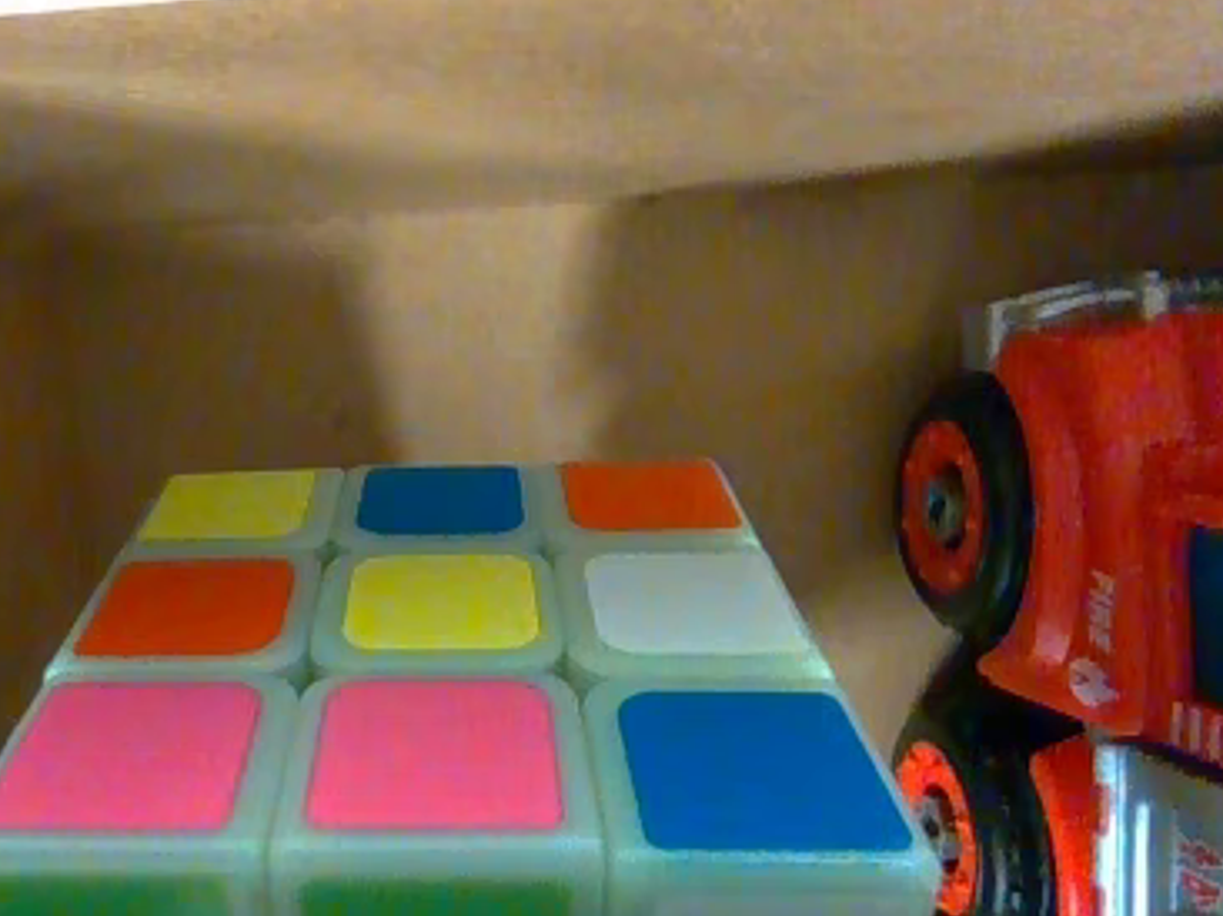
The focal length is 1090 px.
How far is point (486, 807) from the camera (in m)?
0.062
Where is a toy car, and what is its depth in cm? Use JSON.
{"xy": [1207, 516], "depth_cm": 10.3}
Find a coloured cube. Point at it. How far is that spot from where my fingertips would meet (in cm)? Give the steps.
Where the fingertips would meet: at (442, 875), depth ~ 9.5 cm
Coloured cube: at (770, 857), depth ~ 5.8 cm
Forward = object depth - fingertip depth = 5.8 - 9.5 = -3.7 cm
Right of the fingertips ~ 1.8 cm
Down from the fingertips ~ -1.4 cm
Total distance = sqrt(forward**2 + right**2 + down**2) = sqrt((-3.7)**2 + 1.8**2 + (-1.4)**2) = 4.3 cm
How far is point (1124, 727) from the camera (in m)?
0.110
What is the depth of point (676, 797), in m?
0.063
